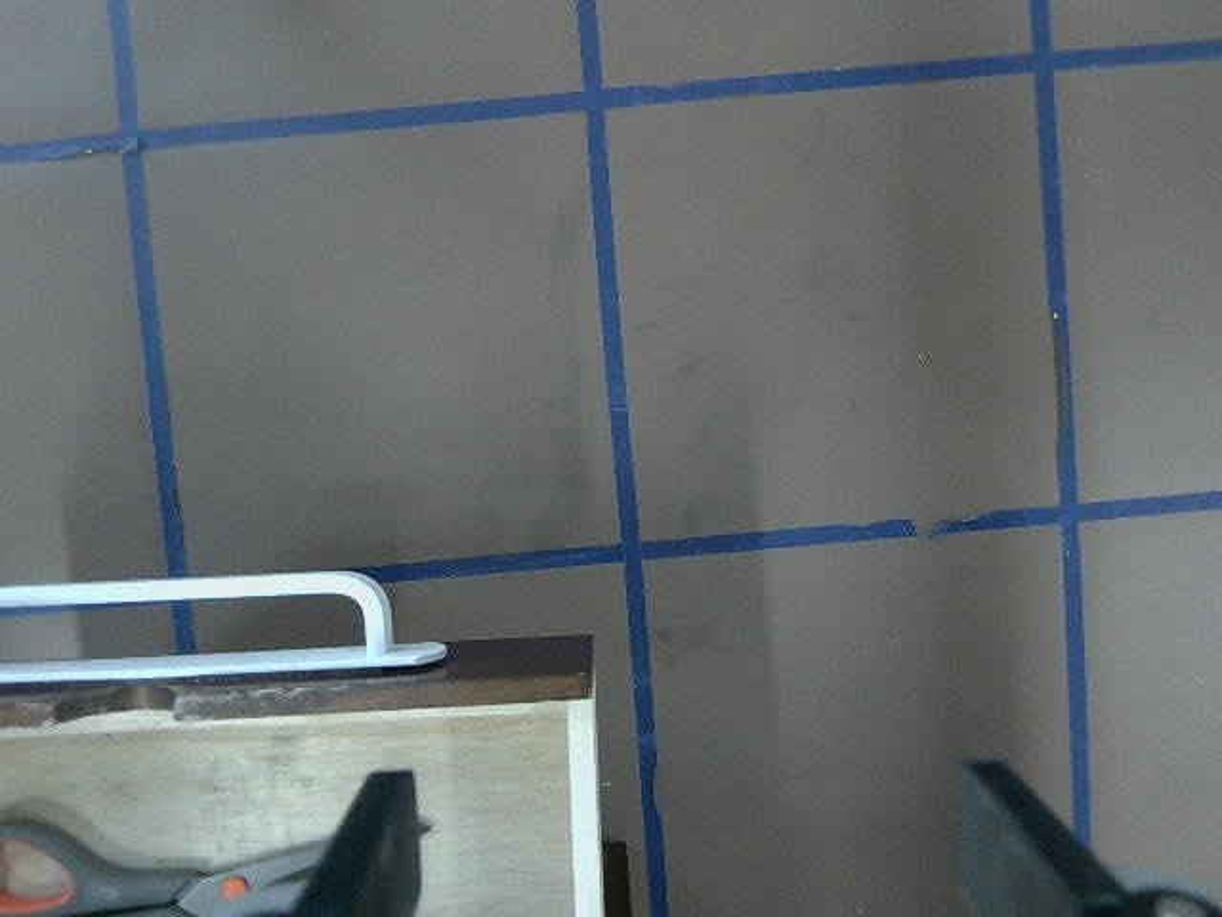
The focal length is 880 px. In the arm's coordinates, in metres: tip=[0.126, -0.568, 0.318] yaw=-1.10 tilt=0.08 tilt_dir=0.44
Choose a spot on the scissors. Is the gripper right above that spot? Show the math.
Scissors: pixel (90, 883)
Spot straight below the gripper: (638, 556)
Offset right in the picture ~ -0.227 m
Offset up in the picture ~ -0.113 m
Picture right, in the arm's axes = (cos(yaw), sin(yaw)) = (cos(-1.10), sin(-1.10)) = (0.454, -0.891)
Picture up, in the arm's axes = (-sin(yaw), cos(yaw)) = (0.891, 0.454)
Move = offset right * picture right + offset up * picture up = -0.227 * (0.454, -0.891) + (-0.113) * (0.891, 0.454) = (-0.204, 0.151) m
Goal = tip + move = (0.126, -0.568) + (-0.204, 0.151) = (-0.078, -0.417) m
Length of the move = sqrt((-0.204)**2 + 0.151**2) = 0.254 m
Lined up (within 0.02 m)? 0.254 >= 0.02, so no
